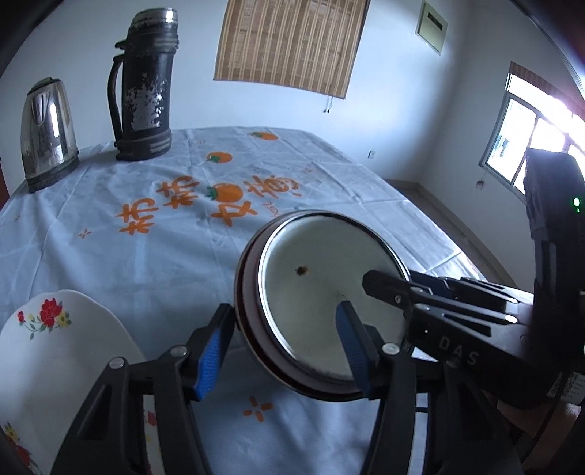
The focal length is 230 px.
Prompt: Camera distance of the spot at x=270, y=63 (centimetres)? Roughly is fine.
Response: 127 cm

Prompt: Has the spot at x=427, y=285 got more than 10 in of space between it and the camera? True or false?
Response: false

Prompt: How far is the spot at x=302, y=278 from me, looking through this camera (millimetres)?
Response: 163 mm

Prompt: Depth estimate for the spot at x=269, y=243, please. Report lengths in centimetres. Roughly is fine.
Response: 12 cm

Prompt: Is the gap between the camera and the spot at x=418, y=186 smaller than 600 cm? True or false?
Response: true

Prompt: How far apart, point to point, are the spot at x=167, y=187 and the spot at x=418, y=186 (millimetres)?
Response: 3556 mm

